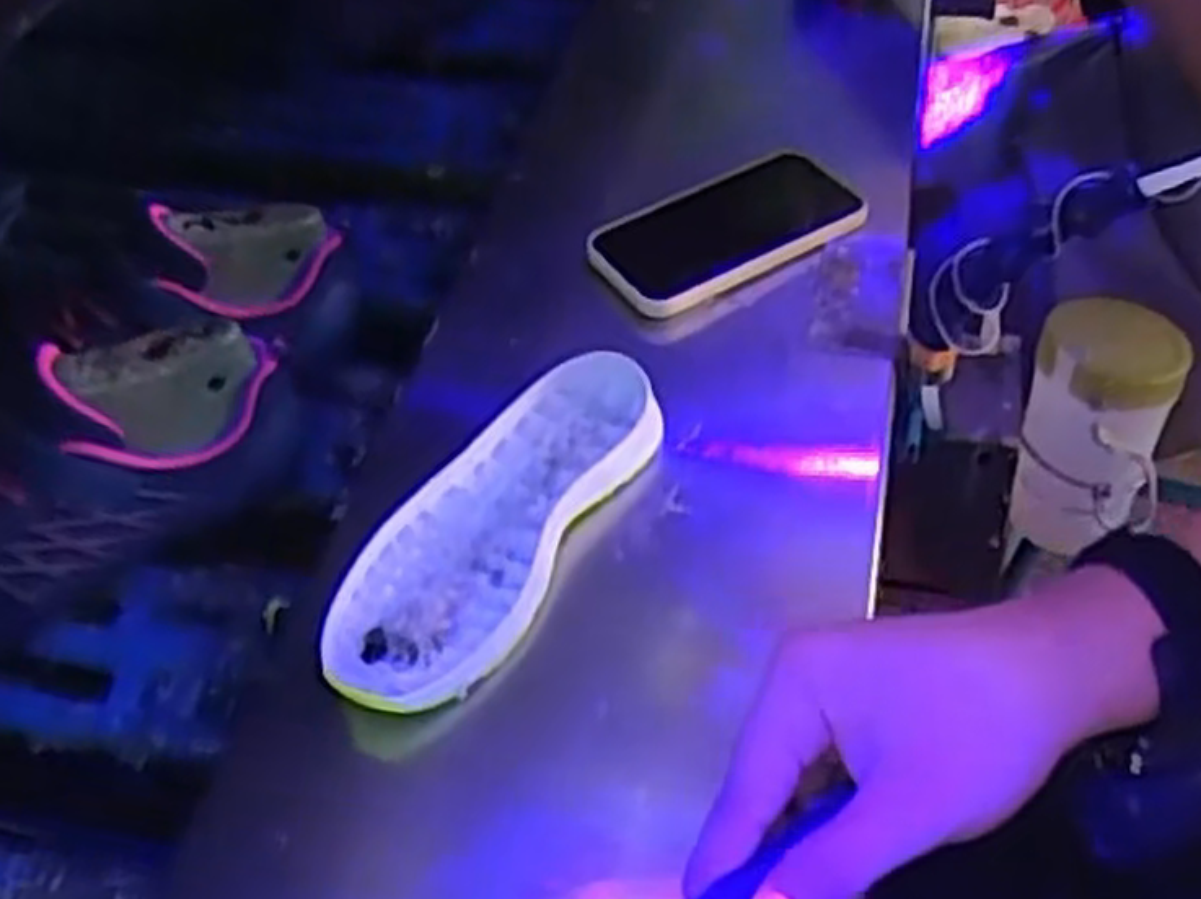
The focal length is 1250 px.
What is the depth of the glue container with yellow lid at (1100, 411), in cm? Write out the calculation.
Endpoints: (1129, 301), (1056, 557)
Real span ~ 14.5 cm
Span in the image = sqrt((1129 - 1056)**2 + (557 - 301)**2) = 266 px
Distance = focal length * real span / span in the image = 1250 * 14.5 / 266 = 68.1 cm
